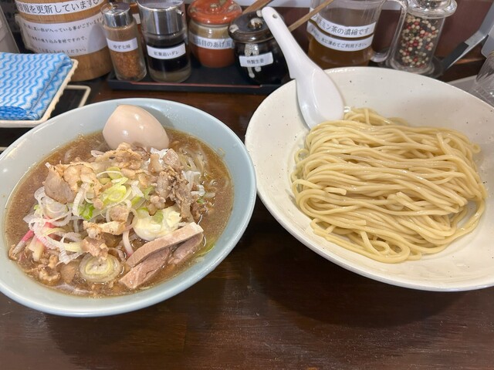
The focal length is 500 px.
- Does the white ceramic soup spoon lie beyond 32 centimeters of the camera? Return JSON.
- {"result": true}
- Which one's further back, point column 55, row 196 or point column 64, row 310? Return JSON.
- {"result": "point column 55, row 196"}
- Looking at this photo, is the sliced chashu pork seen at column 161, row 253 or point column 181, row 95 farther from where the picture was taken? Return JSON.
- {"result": "point column 181, row 95"}
